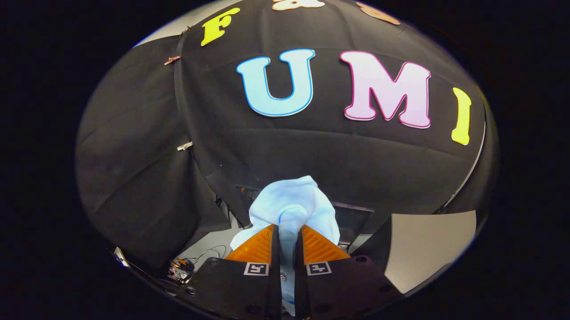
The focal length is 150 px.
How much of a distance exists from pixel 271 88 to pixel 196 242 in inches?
67.32

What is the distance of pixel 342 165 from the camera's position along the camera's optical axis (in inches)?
23.20

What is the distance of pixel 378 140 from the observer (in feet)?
1.54

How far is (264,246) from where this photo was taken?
0.310 ft

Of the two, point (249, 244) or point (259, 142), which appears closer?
point (249, 244)

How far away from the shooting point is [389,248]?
173mm

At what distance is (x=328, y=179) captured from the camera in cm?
65.3

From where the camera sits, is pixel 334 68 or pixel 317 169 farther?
pixel 317 169

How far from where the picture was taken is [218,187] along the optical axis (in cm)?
96.1

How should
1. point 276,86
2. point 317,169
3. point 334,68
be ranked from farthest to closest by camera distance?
point 317,169, point 276,86, point 334,68

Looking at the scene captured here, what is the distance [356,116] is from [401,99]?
0.644ft

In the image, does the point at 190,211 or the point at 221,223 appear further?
the point at 221,223

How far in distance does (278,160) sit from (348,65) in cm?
55.7

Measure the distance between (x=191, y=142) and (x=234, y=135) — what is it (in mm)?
361

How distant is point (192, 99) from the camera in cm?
62.3

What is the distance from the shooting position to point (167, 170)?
69.1cm

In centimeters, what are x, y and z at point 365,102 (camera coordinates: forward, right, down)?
(41.0, 26.4, -25.3)

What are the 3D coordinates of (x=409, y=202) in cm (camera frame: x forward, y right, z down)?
(55.0, 63.9, 21.9)

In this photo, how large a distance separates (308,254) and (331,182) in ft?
1.99

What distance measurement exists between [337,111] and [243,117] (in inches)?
16.03

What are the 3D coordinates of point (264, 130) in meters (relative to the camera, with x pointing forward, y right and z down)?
(0.617, -0.106, -0.179)

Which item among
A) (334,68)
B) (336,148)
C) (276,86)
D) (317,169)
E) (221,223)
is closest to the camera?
(334,68)

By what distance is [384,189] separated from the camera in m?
0.57
